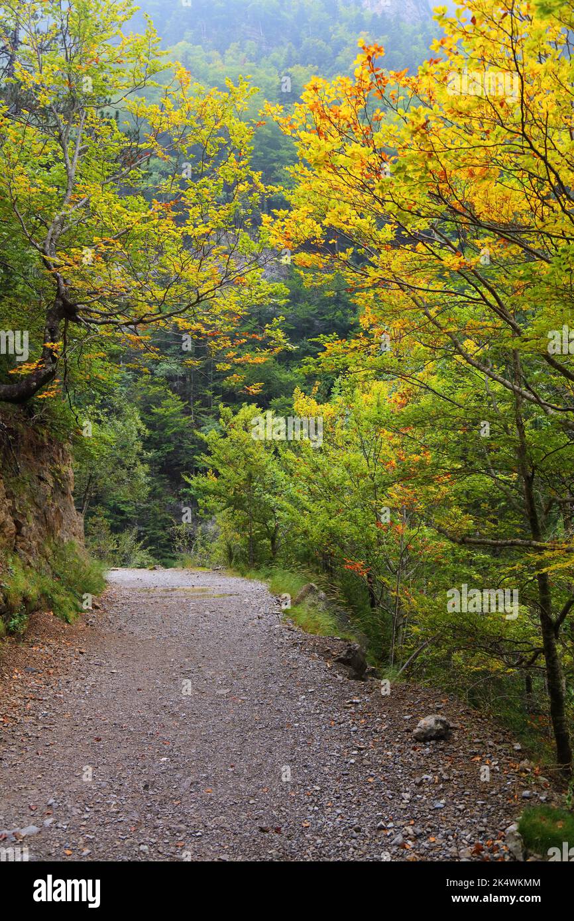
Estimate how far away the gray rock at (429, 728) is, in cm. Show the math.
Edge pixels: (412, 731), (451, 731)
Actual size ≈ 35.6 cm
Size in the image = 451 − 412 = 39 px
Focal length ≈ 530 px
Distance = focal length × actual size ÷ size in the image = 530 × 35.6 ÷ 39 = 483.8 cm
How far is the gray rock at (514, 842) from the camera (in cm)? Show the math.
Edge pixels: (510, 824), (521, 861)
Actual size ≈ 24.1 cm
Size in the image = √((521 − 510)² + (861 − 824)²) = 39 px
Distance = focal length × actual size ÷ size in the image = 530 × 24.1 ÷ 39 = 327.5 cm
